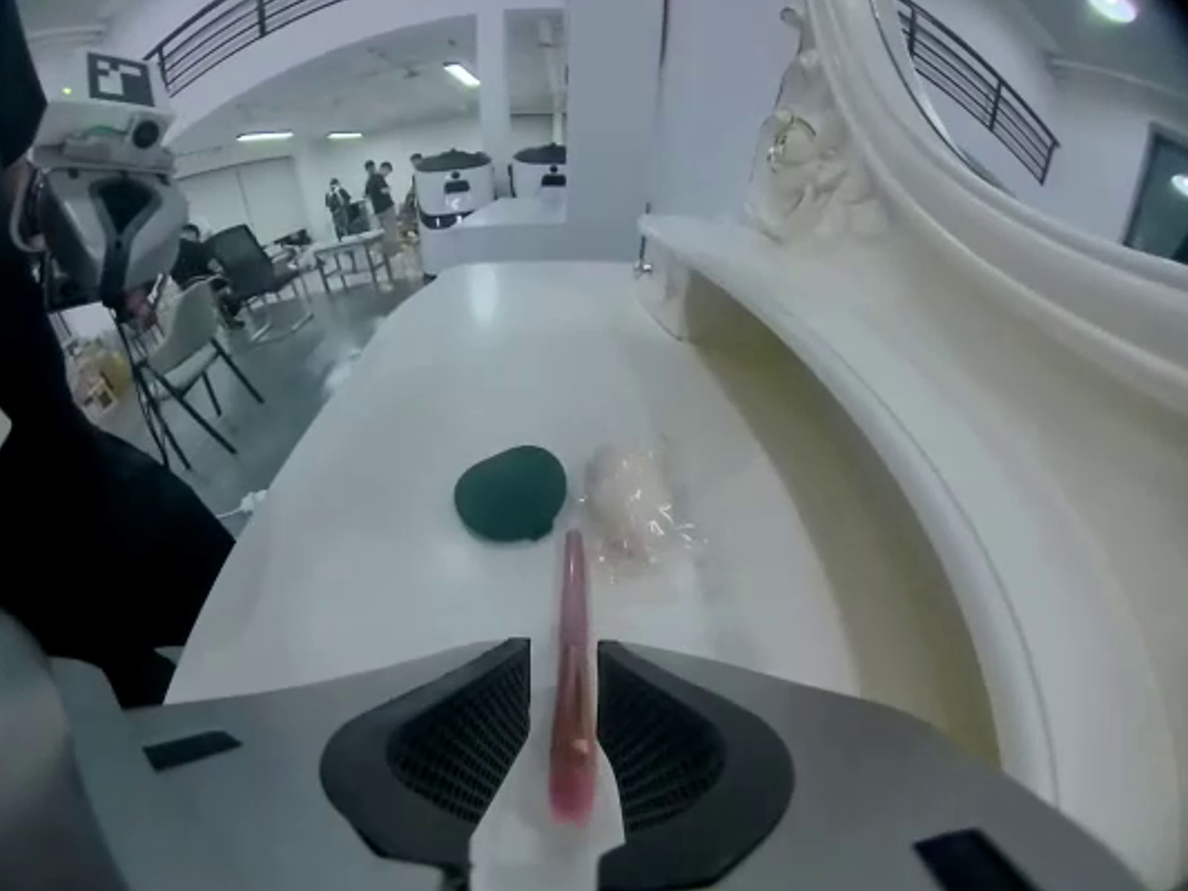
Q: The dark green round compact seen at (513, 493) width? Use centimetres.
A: 5.8 cm
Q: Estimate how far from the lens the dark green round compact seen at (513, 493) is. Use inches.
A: 6.6 in
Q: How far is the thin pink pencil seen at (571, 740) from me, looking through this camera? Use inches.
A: 4.0 in
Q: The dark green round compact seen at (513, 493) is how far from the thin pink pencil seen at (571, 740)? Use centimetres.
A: 11.2 cm
